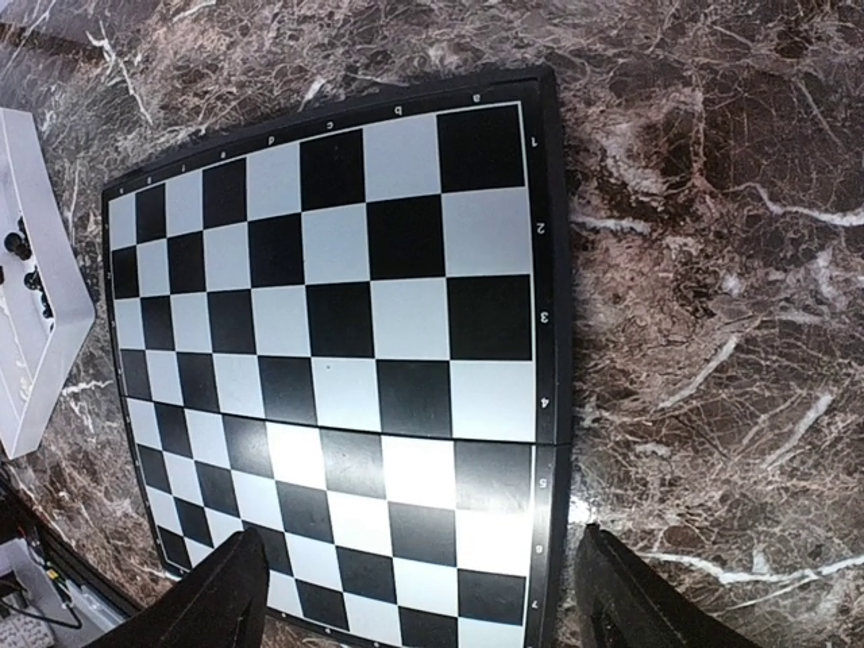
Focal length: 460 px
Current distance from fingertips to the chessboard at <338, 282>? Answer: 123 mm
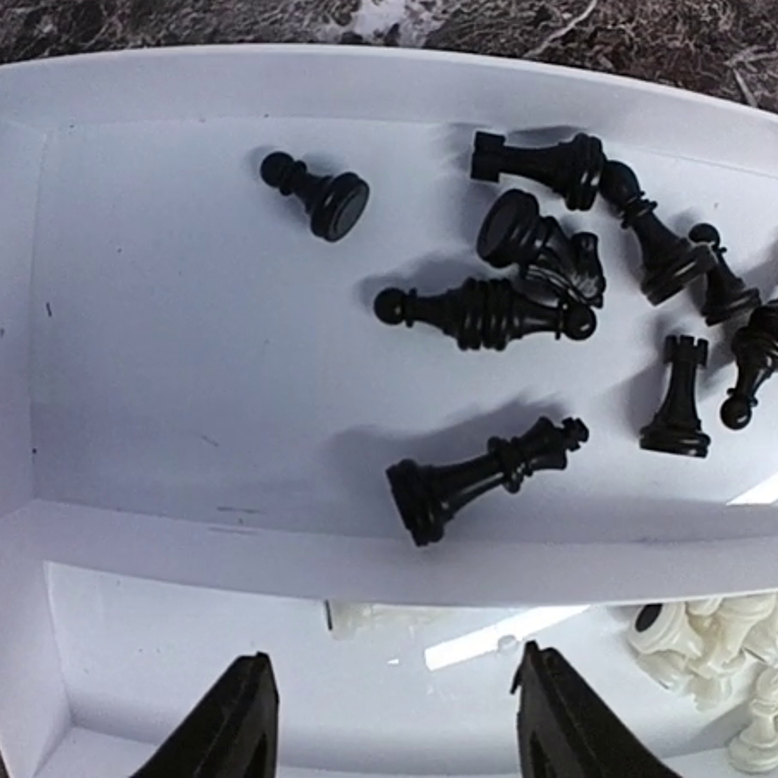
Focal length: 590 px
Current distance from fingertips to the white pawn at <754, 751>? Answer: 138 mm
